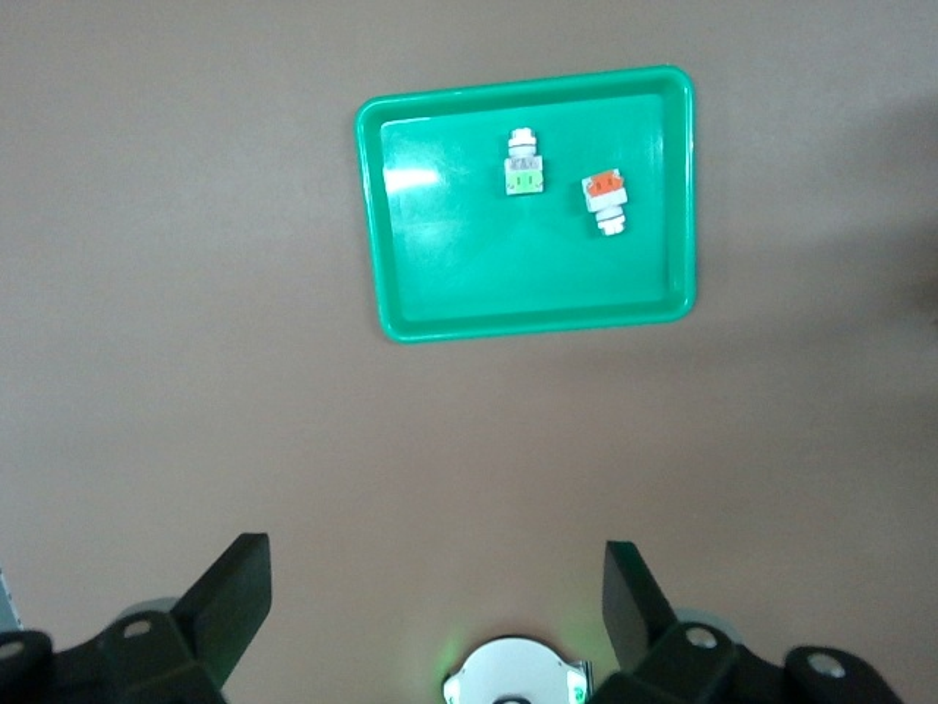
the green tray_width ... 33.7 cm
the green tray z-depth ... 62.6 cm
